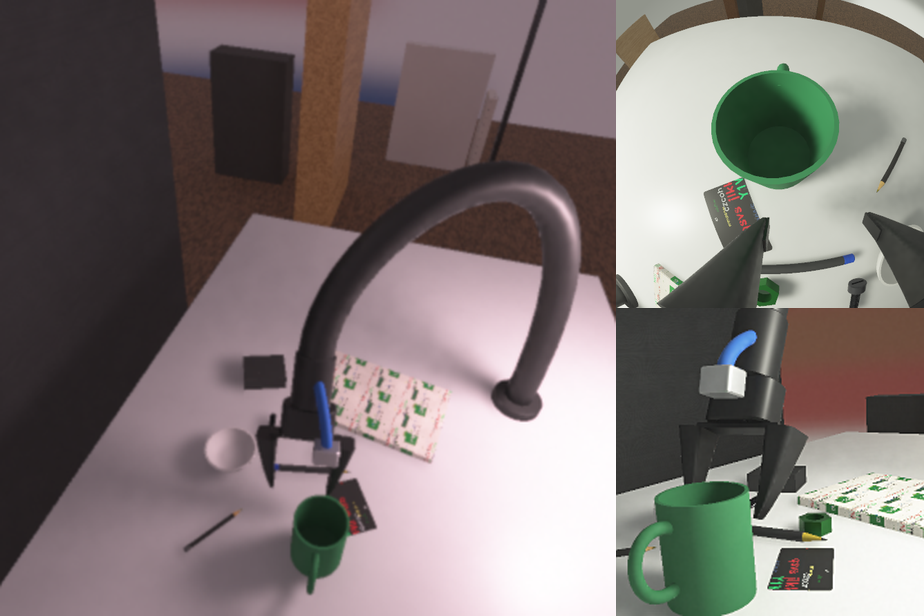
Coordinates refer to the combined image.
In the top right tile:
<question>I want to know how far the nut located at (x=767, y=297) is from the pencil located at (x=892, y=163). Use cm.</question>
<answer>22.0 cm</answer>
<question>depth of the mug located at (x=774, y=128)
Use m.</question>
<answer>Maybe 0.167 m.</answer>
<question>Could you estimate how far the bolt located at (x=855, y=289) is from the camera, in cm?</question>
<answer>The depth is 9.2 cm.</answer>
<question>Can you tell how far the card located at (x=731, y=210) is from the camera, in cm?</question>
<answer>Somewhere near 15.0 cm.</answer>
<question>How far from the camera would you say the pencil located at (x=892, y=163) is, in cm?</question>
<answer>The camera is 13.9 cm from the pencil located at (x=892, y=163).</answer>
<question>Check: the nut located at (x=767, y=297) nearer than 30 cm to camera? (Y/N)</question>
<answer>Y.</answer>
